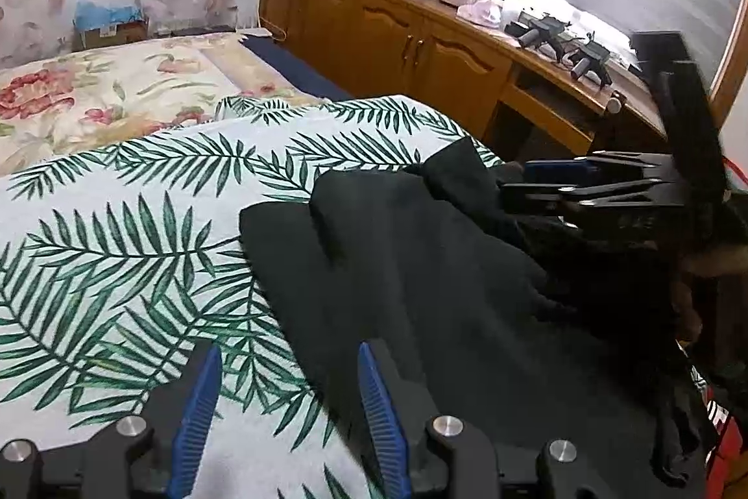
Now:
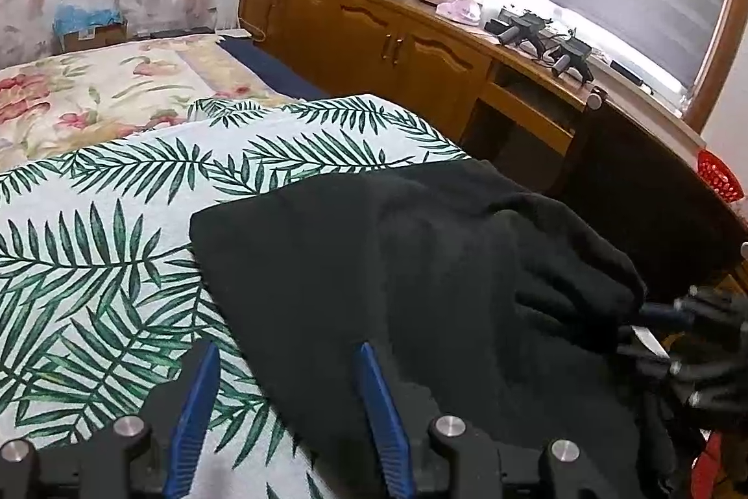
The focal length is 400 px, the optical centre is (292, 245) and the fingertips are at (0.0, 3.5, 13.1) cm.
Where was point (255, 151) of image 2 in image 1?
[297, 148]
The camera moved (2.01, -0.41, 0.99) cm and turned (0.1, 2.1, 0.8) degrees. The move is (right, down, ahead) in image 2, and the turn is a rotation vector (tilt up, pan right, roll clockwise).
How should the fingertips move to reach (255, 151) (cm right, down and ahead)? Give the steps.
In image 1: (297, 148)
Lens distortion: small
With the camera's turn undone = (297, 148) rotated by (-0.1, -2.1, -0.8) degrees = (281, 149)
Disparity in x = 281 - 255 = 26 px
Pixels from centre = 281 - 292 = -11 px
Depth = (focal length * move right - pixels from centre * move ahead) / disparity = (400 * 2.01 - (-11) * 0.99) / 26 = (804 - (-10.89)) / 26 = 814.89 / 26 = 31.3 cm
Right of the camera ≈ -3.0 cm
Down from the camera ≈ -7.5 cm
Offset = (right, down, depth) - fingertips = (-3.0, -7.5, 31.3) - (0.0, 3.5, 13.1) = (-3.0, -11.0, 18.2) cm
Between the fingers? no
